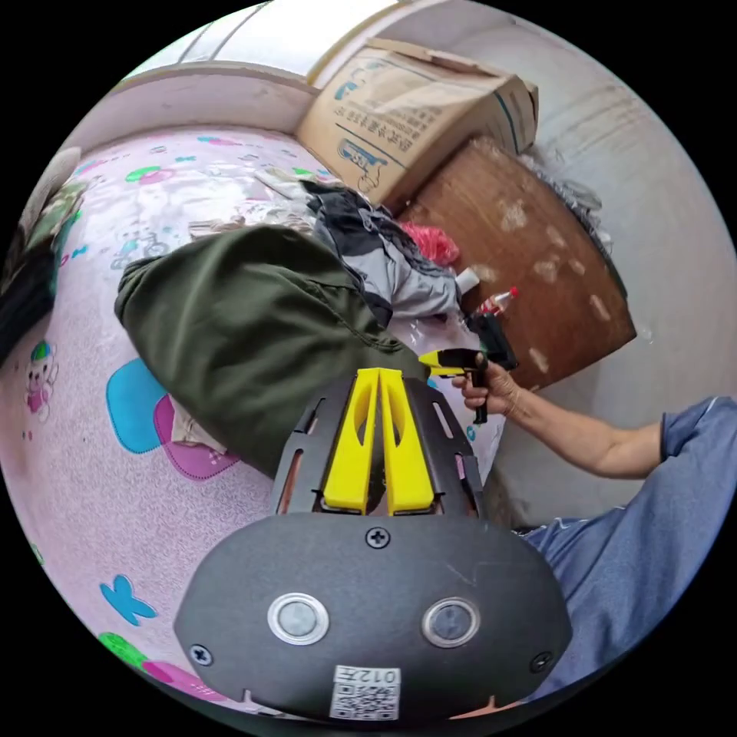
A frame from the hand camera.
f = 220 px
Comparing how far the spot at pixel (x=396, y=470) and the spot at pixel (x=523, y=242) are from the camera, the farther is the spot at pixel (x=523, y=242).
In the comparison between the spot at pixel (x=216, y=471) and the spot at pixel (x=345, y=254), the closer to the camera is the spot at pixel (x=216, y=471).
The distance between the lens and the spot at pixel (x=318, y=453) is 7.4 cm.
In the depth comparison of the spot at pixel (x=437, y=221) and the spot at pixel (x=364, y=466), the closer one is the spot at pixel (x=364, y=466).
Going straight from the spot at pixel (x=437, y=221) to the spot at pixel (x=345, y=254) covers 59.6 cm.
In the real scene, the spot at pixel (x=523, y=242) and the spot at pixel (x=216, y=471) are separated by 108.6 cm, point to point.
